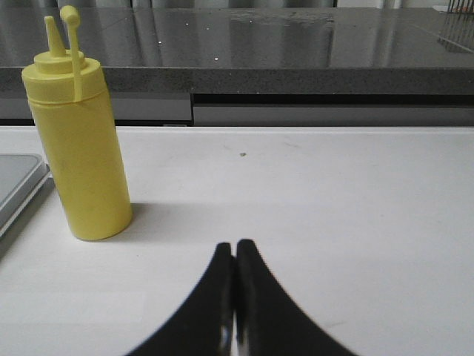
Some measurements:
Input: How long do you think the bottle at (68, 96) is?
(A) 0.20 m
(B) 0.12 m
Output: (A)
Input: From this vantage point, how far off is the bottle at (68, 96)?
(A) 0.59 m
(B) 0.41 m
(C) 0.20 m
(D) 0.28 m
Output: (D)
